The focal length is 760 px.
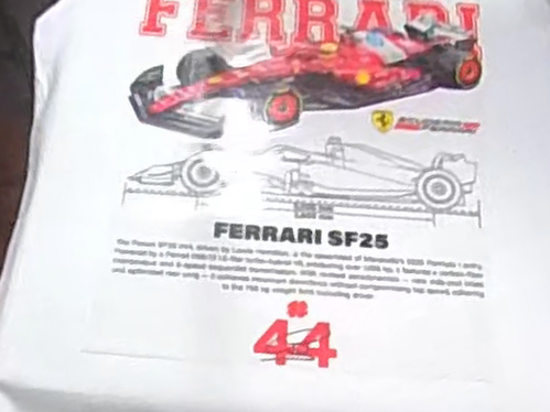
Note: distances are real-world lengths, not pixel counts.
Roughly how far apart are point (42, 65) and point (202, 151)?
16.3 cm

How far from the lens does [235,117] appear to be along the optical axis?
62.8 centimetres

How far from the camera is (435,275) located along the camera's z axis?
1.848 ft

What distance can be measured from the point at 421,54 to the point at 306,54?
0.327 feet

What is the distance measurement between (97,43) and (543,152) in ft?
1.251

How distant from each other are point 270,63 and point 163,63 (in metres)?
0.090

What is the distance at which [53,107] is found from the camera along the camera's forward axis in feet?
2.047

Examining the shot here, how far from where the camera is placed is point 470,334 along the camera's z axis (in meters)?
0.542

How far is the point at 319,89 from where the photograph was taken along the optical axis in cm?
64.2

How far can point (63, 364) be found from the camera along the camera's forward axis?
526mm

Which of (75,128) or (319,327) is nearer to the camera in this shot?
(319,327)

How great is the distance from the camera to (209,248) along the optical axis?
0.570 metres

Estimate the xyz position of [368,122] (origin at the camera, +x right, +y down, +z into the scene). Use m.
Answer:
(0.077, -0.067, 0.627)

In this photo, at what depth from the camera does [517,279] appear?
0.560m

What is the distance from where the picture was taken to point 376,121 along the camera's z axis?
2.060 ft

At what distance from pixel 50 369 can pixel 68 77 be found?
24.5 cm

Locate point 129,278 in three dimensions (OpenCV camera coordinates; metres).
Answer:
(-0.106, 0.054, 0.556)

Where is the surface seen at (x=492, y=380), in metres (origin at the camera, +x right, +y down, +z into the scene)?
(0.154, 0.124, 0.526)

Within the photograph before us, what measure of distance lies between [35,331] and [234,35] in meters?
0.298
